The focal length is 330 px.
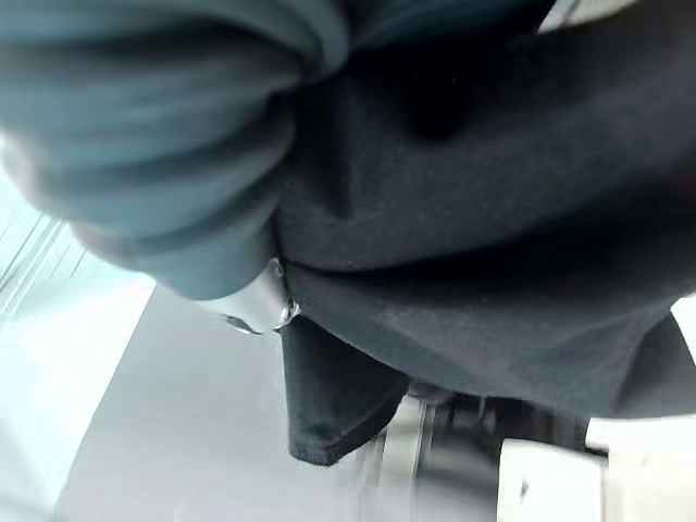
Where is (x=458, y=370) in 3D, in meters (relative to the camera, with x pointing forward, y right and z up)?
(0.094, 0.034, -0.028)

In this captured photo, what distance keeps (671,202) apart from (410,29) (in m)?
0.061

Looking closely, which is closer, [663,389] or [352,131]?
[352,131]

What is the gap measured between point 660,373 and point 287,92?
12.3 centimetres

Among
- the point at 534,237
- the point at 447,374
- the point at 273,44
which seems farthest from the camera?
the point at 447,374

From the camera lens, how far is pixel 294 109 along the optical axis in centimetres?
6.7

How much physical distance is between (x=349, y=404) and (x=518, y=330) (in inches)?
3.29

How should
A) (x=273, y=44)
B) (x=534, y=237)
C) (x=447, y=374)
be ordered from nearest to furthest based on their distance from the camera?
(x=273, y=44) → (x=534, y=237) → (x=447, y=374)

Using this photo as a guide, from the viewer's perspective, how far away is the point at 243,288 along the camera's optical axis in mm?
86

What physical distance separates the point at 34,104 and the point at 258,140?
3.2 centimetres

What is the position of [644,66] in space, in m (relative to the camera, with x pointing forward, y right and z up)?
(0.052, 0.049, 0.033)

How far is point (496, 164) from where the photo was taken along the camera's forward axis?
6.4cm

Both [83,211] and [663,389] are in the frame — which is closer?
[83,211]

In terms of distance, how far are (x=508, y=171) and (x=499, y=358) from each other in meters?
0.048

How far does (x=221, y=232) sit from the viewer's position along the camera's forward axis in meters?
0.069

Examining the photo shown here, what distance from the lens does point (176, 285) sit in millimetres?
80

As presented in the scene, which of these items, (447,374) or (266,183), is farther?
(447,374)

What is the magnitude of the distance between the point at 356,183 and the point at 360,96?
1.6 centimetres

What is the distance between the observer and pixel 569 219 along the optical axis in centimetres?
7.0

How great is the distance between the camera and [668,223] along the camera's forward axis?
2.49 inches

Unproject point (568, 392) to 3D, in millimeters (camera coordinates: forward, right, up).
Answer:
(90, 63, -32)

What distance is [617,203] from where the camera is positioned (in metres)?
0.067

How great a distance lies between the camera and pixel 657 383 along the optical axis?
3.64 inches
